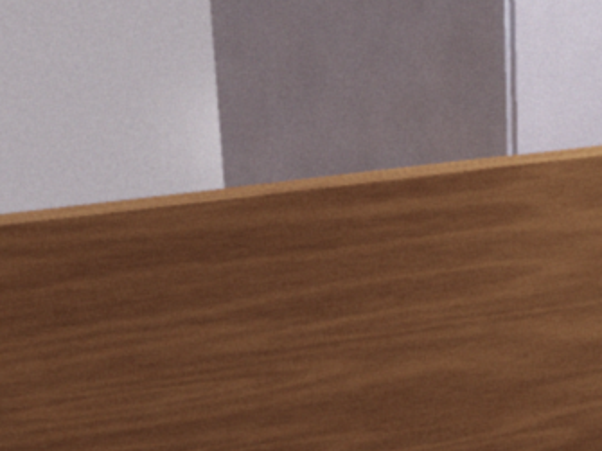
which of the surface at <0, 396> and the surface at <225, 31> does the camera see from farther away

surface at <225, 31>

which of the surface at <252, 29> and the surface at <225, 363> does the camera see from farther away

surface at <252, 29>

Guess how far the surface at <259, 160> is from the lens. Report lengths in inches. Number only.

43.6

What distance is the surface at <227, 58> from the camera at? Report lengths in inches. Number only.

43.9

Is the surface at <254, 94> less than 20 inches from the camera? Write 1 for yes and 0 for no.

0

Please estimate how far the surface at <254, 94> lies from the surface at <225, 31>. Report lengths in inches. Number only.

2.2

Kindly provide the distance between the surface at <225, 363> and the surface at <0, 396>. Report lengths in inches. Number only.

3.4

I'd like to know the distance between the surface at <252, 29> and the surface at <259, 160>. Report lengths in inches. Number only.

3.9

